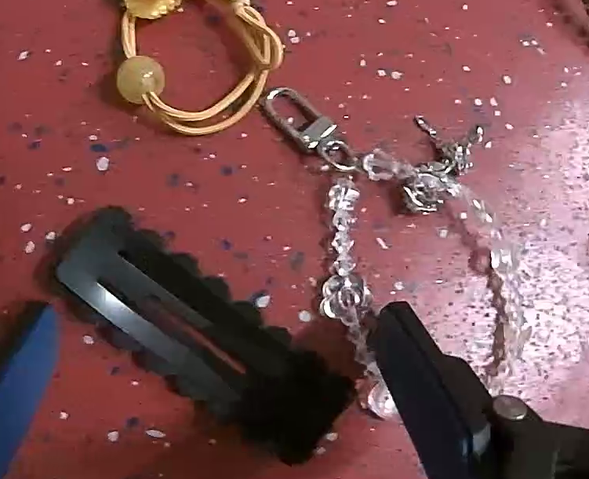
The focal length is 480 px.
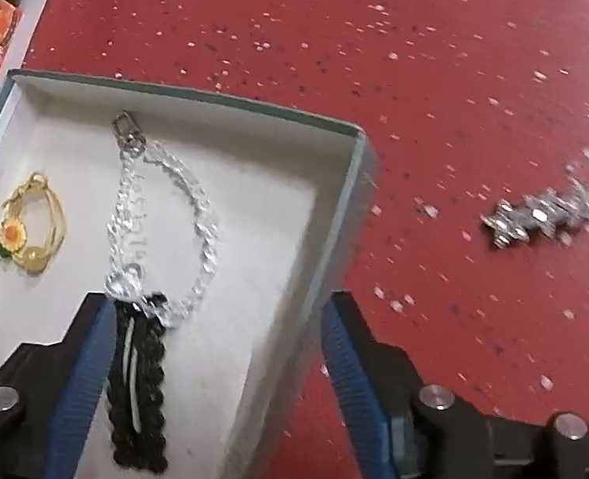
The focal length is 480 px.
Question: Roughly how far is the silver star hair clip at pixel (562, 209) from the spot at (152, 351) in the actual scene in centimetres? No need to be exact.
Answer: 17 cm.

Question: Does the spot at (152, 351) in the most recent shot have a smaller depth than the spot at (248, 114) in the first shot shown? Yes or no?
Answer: No.

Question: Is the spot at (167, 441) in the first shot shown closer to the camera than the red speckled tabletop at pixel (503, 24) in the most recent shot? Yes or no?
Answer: Yes.

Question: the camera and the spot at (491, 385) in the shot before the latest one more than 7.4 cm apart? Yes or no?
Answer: Yes.

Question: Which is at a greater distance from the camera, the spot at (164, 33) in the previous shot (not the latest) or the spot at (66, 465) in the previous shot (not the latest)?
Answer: The spot at (164, 33) in the previous shot (not the latest).

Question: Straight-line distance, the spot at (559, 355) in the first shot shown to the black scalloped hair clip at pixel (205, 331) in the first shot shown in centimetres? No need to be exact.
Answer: 11 cm.

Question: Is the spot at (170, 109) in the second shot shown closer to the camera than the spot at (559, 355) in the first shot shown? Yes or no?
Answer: No.

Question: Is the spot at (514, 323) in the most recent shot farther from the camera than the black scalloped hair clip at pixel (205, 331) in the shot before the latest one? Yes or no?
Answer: Yes.

